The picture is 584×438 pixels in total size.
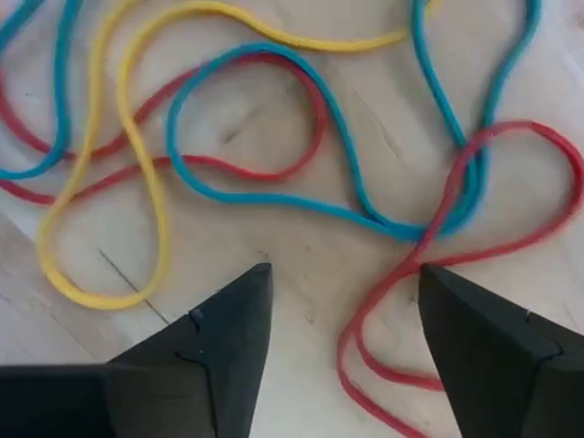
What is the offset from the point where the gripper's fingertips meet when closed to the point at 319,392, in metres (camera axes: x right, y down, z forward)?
(-0.010, 0.030, 0.002)

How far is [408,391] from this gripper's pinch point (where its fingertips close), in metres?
0.034

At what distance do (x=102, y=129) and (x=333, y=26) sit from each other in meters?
0.059

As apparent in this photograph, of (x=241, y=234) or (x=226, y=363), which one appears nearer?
(x=226, y=363)

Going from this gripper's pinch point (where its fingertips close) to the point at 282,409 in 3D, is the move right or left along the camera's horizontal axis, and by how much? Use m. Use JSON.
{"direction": "left", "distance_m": 0.020}

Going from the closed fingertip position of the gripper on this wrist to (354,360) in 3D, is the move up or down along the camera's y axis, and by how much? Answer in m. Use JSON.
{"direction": "down", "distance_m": 0.021}

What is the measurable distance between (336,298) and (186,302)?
0.129 feet

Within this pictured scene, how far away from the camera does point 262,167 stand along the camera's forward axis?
9.7 centimetres

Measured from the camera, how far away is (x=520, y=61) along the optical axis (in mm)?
89

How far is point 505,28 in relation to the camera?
88mm

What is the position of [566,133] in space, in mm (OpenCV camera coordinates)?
(67, -21, 92)

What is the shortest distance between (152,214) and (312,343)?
53 mm

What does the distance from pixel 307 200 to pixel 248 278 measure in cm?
2.3

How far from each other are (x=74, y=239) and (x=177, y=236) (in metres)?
0.026

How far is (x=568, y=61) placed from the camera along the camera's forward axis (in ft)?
0.290

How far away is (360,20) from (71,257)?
0.301 ft

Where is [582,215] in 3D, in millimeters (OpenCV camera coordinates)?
(74, -1, 96)

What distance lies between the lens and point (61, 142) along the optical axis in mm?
96

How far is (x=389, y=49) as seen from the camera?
9.0 centimetres

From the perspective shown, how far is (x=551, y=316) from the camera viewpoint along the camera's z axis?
0.103 m

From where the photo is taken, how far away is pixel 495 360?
0.069 metres

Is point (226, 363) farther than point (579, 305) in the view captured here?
No

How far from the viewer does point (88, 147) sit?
0.318 ft

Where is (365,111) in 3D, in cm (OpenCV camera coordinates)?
(1.8, -2.6, 9.3)
